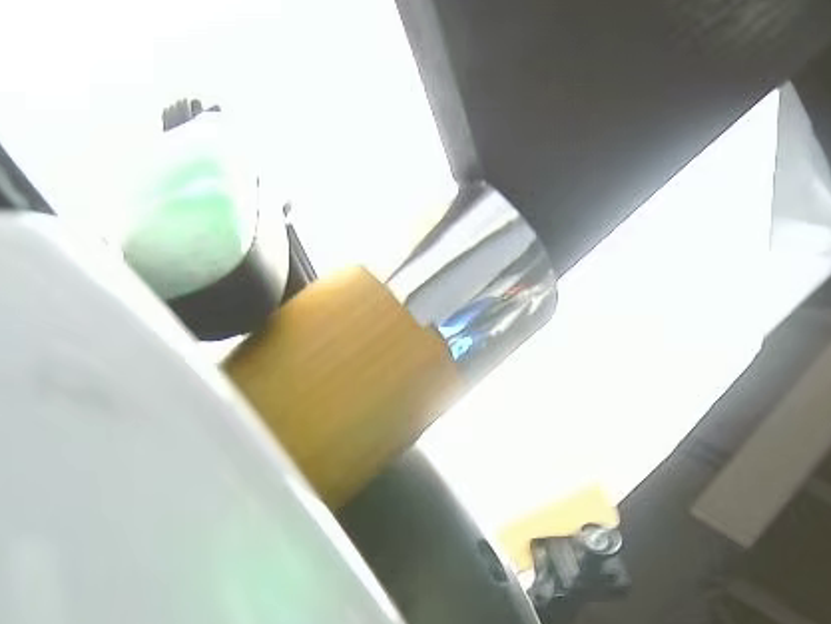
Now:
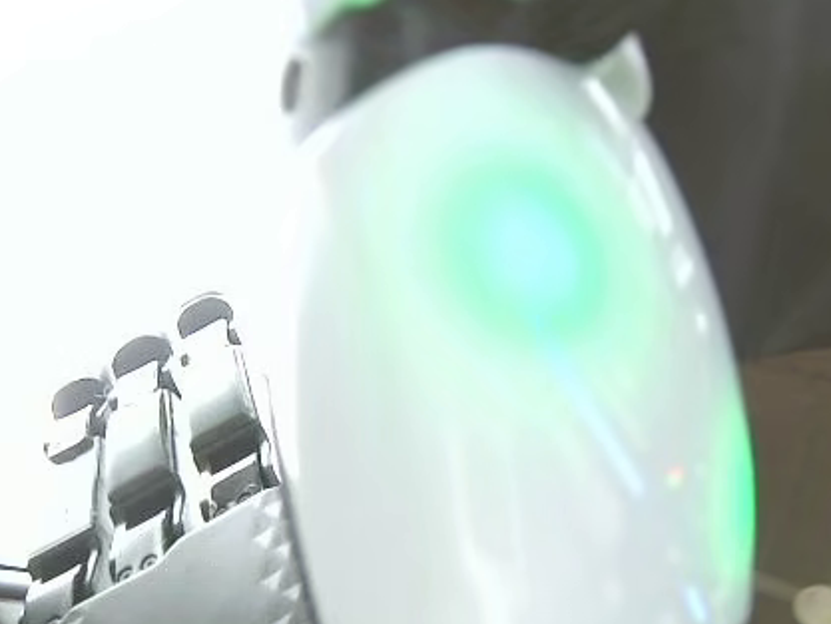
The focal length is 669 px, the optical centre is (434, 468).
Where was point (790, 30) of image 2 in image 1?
out of view
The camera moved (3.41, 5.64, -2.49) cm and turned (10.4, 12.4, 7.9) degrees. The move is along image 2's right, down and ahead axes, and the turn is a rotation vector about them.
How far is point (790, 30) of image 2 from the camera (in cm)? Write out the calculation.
Same point in image 1: out of view, so can't triangulate
Depth by eye: about 71.2 cm
